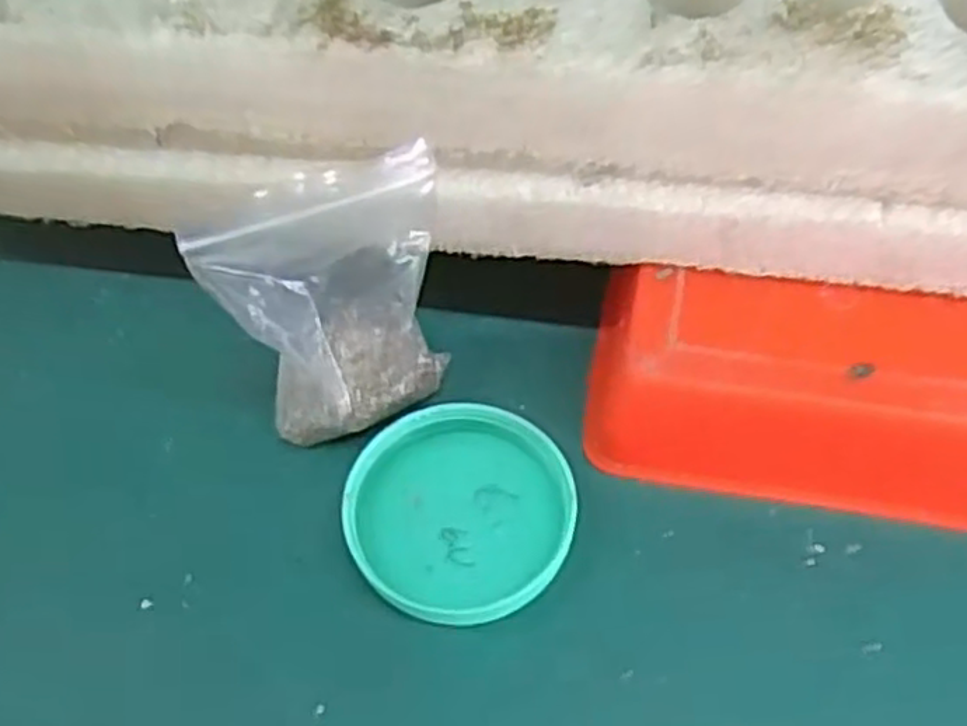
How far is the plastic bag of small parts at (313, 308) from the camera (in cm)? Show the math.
Edge pixels: (193, 278), (432, 155)
Actual size ≈ 7.8 cm
Apparent size = √((432 − 193)² + (278 − 155)²) = 269 px
Focal length ≈ 920 px
Distance from the camera = focal length × actual size ÷ apparent size = 920 × 7.8 ÷ 269 = 26.7 cm
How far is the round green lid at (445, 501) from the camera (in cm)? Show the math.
Edge pixels: (339, 515), (578, 515)
Actual size ≈ 7.1 cm
Apparent size = 578 − 339 = 239 px
Distance from the camera = focal length × actual size ÷ apparent size = 920 × 7.1 ÷ 239 = 27.3 cm
